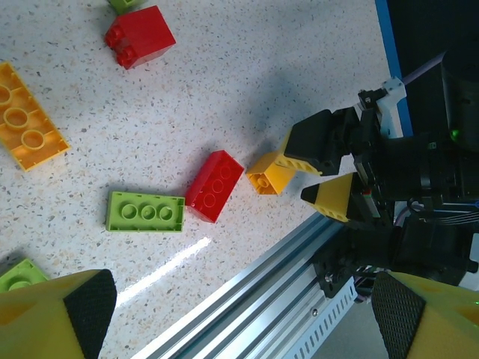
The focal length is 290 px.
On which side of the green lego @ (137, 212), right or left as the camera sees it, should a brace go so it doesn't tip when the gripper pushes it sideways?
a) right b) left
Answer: b)
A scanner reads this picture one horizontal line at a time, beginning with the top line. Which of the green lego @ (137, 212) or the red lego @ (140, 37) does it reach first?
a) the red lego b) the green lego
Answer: a)
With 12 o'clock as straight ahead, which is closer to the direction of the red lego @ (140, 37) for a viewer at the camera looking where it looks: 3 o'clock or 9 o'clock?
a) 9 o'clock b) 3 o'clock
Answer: a)
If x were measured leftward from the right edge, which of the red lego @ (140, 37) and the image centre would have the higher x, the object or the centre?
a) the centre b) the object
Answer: b)
